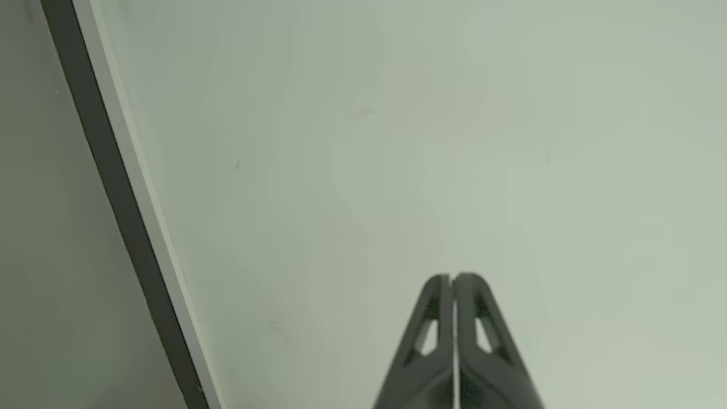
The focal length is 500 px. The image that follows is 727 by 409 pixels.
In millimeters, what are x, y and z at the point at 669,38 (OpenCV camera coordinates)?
(315, -173, 476)

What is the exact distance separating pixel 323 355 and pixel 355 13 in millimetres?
537

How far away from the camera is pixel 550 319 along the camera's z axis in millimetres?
695

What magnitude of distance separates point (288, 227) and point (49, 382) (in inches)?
12.69

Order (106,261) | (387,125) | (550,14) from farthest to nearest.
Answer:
(106,261) > (387,125) > (550,14)

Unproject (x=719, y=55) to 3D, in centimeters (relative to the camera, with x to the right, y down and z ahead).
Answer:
(36.9, -15.8, 47.0)

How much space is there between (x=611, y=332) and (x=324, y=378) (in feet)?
1.545

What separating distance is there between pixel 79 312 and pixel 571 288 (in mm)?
635

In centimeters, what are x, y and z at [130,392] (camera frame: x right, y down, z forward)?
(-33.3, 27.0, 75.7)

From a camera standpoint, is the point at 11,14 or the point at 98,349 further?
the point at 98,349

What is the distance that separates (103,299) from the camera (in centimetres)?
69.7

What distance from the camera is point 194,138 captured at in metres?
0.653

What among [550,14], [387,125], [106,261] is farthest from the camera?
[106,261]

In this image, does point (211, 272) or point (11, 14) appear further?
point (211, 272)

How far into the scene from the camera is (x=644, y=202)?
0.571 metres

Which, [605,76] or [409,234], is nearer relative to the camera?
[605,76]

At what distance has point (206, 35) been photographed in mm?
580

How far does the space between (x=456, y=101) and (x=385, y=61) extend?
0.091 meters

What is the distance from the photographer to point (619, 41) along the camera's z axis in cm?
48.9

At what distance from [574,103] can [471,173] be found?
14.6 cm

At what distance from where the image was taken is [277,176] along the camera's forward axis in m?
0.659

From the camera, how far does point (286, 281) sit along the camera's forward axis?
29.62 inches

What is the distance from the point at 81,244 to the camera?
2.151ft
